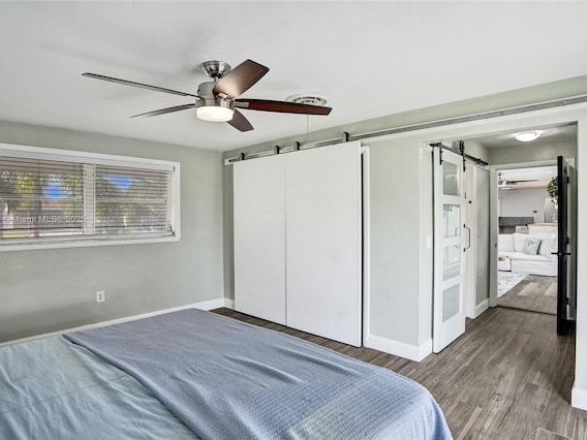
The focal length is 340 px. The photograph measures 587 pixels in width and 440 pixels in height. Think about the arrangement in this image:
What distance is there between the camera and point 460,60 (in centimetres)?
222

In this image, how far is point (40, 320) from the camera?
3.53m

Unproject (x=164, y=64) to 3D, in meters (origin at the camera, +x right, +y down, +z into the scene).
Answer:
(-0.83, -1.00, 2.19)

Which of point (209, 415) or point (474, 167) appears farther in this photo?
point (474, 167)

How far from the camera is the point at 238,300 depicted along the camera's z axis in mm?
4874

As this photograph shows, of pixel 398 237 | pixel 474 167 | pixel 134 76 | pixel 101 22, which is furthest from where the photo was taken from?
pixel 474 167

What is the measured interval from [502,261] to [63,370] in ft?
27.8

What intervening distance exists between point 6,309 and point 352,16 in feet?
13.2

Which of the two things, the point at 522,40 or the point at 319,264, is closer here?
the point at 522,40

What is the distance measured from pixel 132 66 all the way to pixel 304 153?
7.02 feet

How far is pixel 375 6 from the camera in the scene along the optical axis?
1.63 metres

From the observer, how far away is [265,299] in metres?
4.49

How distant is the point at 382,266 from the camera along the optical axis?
11.4 feet

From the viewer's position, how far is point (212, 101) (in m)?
2.03

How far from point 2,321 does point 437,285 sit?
14.2 ft

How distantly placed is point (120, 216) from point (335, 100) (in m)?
2.92

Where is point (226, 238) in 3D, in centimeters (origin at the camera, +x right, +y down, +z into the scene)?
(-101, 27, 516)

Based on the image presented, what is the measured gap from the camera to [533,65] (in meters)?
2.30

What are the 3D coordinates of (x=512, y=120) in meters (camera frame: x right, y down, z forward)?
(1.69, -0.77, 2.72)

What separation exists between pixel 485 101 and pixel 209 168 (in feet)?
11.6

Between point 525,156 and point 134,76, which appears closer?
point 134,76

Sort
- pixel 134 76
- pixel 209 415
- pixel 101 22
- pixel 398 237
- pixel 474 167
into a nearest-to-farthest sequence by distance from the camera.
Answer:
pixel 209 415
pixel 101 22
pixel 134 76
pixel 398 237
pixel 474 167

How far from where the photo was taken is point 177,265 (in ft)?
15.2
